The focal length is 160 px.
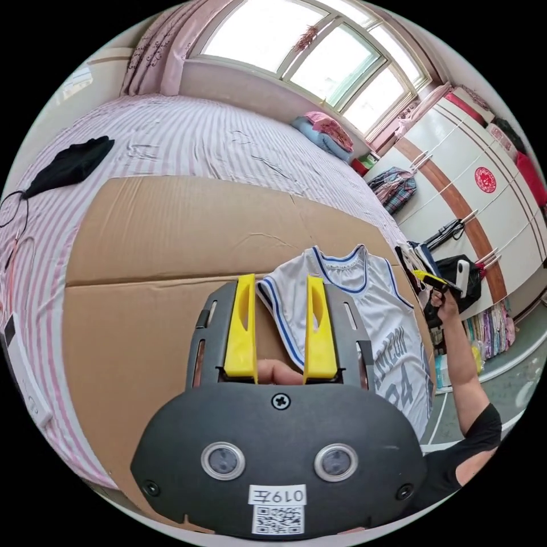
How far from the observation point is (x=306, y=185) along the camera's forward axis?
55.3cm

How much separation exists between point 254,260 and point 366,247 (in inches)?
17.16

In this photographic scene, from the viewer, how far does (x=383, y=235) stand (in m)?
0.753

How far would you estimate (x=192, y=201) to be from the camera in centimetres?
24.4

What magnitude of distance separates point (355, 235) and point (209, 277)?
0.481 m

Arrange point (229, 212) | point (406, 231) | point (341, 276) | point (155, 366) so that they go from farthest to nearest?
point (406, 231)
point (341, 276)
point (229, 212)
point (155, 366)

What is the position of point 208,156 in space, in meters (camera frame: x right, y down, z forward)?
(-0.193, -0.349, 0.361)

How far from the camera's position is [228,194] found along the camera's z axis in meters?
0.293

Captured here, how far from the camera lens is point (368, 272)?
0.411 metres

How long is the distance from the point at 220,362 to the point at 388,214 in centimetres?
156.3

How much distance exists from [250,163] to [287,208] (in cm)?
24.7

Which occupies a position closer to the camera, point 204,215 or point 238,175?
point 204,215

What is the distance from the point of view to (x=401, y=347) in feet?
1.119

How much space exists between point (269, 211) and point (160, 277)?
245mm

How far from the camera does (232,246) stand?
0.244 meters

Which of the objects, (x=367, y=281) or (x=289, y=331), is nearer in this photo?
(x=289, y=331)

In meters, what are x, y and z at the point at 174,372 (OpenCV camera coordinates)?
(-0.110, 0.104, 0.136)

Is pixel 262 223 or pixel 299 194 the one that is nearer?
pixel 262 223

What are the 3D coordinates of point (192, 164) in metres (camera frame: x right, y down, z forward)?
(-0.210, -0.288, 0.317)

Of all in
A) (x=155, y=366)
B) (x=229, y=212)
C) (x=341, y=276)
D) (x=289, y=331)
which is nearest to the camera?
(x=155, y=366)

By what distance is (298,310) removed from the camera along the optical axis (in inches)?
9.64

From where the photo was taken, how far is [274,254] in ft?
0.911

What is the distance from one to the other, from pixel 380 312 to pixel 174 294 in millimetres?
431
